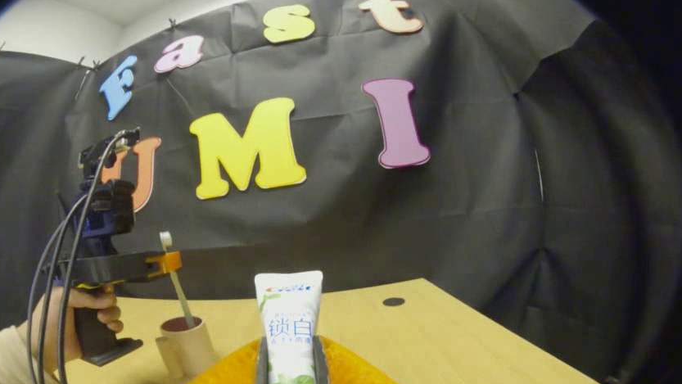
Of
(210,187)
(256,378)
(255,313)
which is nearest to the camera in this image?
(256,378)

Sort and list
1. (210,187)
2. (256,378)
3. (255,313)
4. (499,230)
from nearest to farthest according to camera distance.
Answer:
(256,378)
(255,313)
(499,230)
(210,187)

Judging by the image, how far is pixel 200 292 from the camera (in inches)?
27.65

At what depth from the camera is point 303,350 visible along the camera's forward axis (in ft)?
0.334

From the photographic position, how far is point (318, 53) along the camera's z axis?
2.673 feet

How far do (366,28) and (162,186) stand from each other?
999 millimetres

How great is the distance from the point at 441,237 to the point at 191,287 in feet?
2.654

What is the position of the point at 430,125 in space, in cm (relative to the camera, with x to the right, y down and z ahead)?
(26.3, -22.0, 71.0)

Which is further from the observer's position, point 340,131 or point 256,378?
point 340,131

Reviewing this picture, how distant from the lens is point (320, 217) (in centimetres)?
73.8

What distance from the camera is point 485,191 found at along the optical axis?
27.00 inches

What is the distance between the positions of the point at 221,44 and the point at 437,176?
3.246 feet

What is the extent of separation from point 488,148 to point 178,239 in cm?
102.5

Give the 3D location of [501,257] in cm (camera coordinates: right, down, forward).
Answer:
(50.2, 20.2, 67.0)

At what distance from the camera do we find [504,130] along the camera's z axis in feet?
2.229

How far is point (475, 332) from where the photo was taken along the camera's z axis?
366 mm

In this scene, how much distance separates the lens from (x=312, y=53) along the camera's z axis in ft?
2.679

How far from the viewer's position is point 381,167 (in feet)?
2.377

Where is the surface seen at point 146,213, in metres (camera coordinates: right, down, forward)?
(-0.677, 0.067, 0.738)

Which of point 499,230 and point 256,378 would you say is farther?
point 499,230

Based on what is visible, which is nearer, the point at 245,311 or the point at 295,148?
the point at 245,311

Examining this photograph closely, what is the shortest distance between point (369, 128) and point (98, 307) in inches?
29.29

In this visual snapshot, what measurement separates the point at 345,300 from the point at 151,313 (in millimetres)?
582
